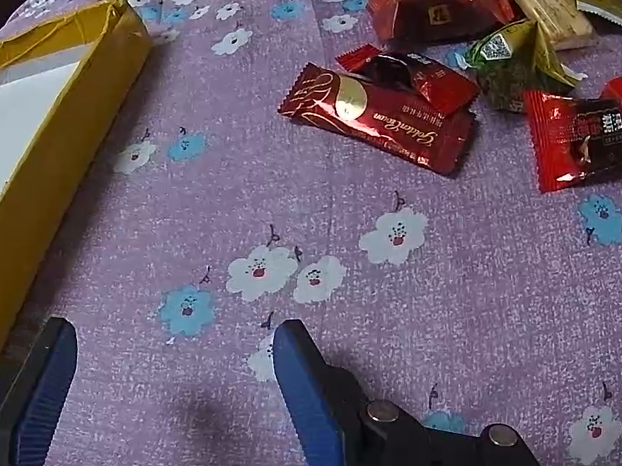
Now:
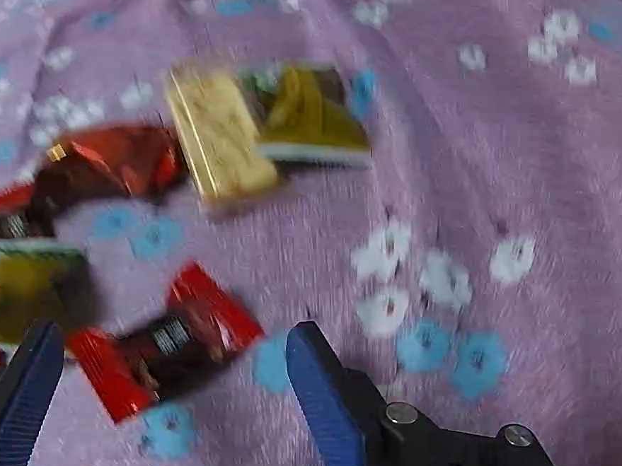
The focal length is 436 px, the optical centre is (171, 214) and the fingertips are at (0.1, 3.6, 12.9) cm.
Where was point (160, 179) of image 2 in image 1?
[501, 20]
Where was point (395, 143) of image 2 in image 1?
out of view
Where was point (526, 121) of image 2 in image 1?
out of view
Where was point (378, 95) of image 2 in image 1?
out of view
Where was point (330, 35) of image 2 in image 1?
out of view
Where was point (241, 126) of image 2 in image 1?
out of view
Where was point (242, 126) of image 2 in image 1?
out of view
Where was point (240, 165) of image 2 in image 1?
[567, 14]
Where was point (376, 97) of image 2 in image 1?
out of view
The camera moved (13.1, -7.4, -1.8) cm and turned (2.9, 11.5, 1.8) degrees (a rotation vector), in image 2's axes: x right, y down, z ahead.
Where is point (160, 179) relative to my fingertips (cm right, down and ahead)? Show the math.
In image 1: (501, 20)
Lens distortion: too large to triangulate
Depth ≈ 20.1 cm
Right of the camera = (x − centre x) × depth / focal length = (160 − 171) × 20.1 / 436 = -0.5 cm
Down from the camera = (y − centre y) × depth / focal length = (179 − 214) × 20.1 / 436 = -1.6 cm
From the fingertips = (right, down, depth) − fingertips = (-0.5, -1.6, 20.1) − (0.1, 3.6, 12.9) = (-0.6, -5.2, 7.2) cm
Would the fingertips close on that exact spot? no
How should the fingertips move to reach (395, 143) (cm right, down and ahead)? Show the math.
In image 1: out of view, so can't triangulate
Depth ≈ 16.4 cm
Right of the camera ≈ 9.4 cm
Down from the camera ≈ -3.0 cm
From the fingertips = (right, down, depth) − fingertips = (9.4, -3.0, 16.4) − (0.1, 3.6, 12.9) = (9.3, -6.6, 3.5) cm
Would the fingertips close on that exact spot? no
